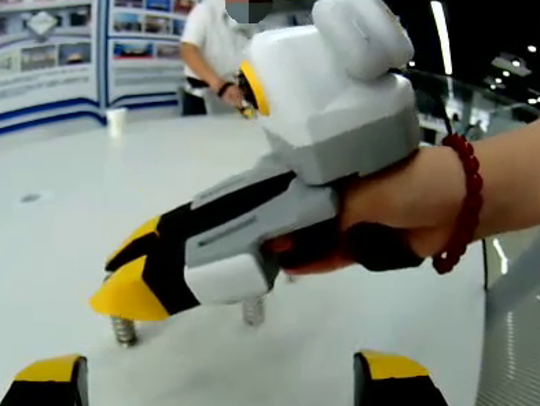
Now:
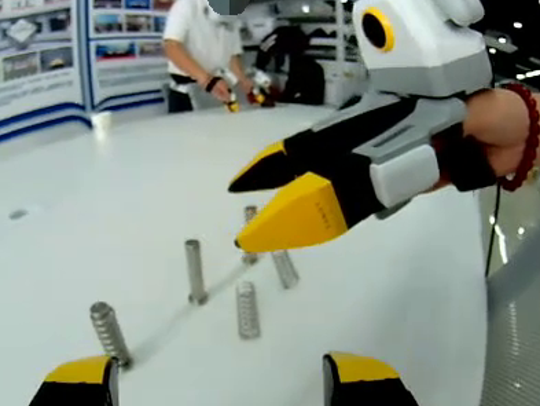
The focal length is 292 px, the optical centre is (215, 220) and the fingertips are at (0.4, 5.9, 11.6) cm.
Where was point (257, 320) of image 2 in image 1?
[261, 308]
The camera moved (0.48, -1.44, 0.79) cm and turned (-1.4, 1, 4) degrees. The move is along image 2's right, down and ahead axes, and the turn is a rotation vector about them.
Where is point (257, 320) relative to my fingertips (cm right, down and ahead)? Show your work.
Match in image 1: (261, 308)
Lens distortion: small
Corrected for the turn = (261, 308) rotated by (1.4, -1, -4) degrees = (261, 297)
Shift in y = 297 - 320 = -23 px
Pixels from centre = 297 - 220 = 77 px
Depth = (focal length × move down - pixels from centre × move ahead) / shift = (292 × (-1.44) - 77 × 0.79) / (-23) = (-420.48 - 60.83) / (-23) = -481.31 / (-23) = 20.9 cm
Right of the camera ≈ 3.1 cm
Down from the camera ≈ 7.5 cm
Offset = (right, down, depth) - fingertips = (3.1, 7.5, 20.9) - (0.4, 5.9, 11.6) = (2.7, 1.6, 9.3) cm
Would closing now pinch that exact spot? no
